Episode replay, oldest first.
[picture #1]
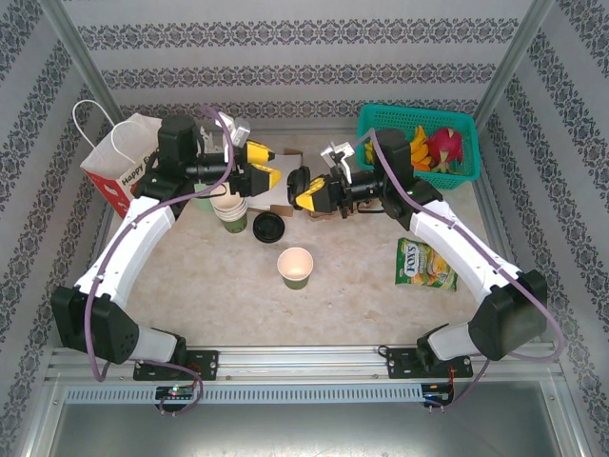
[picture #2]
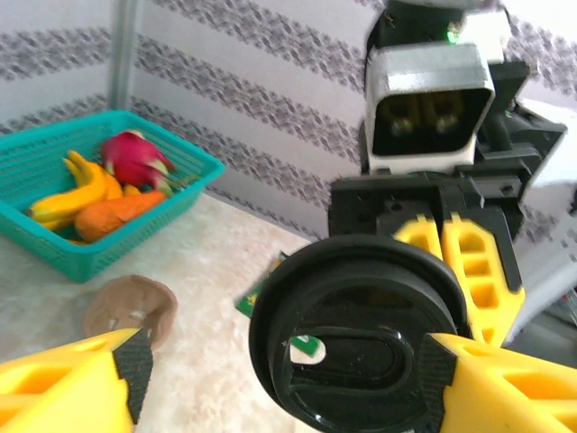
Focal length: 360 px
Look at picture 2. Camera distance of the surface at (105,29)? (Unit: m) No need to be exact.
approx. 0.68 m
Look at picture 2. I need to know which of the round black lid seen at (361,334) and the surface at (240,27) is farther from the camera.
the surface at (240,27)
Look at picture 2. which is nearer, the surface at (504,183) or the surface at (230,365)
the surface at (504,183)
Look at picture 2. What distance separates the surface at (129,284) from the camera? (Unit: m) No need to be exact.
approx. 0.48 m
